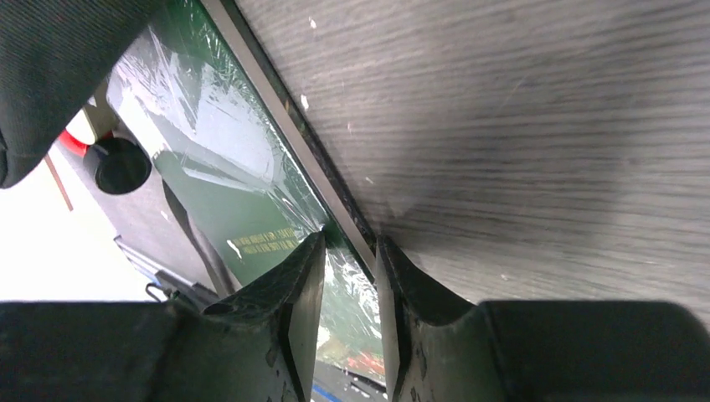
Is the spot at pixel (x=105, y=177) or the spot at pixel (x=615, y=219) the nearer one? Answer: spot at pixel (x=615, y=219)
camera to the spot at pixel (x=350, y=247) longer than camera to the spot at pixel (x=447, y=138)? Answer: yes
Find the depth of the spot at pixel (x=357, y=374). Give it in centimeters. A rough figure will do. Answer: 25
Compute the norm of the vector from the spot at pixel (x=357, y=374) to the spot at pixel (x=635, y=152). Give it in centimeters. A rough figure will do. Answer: 22
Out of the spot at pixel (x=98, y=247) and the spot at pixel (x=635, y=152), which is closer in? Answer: spot at pixel (x=635, y=152)
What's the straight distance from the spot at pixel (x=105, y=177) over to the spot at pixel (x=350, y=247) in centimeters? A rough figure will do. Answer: 23
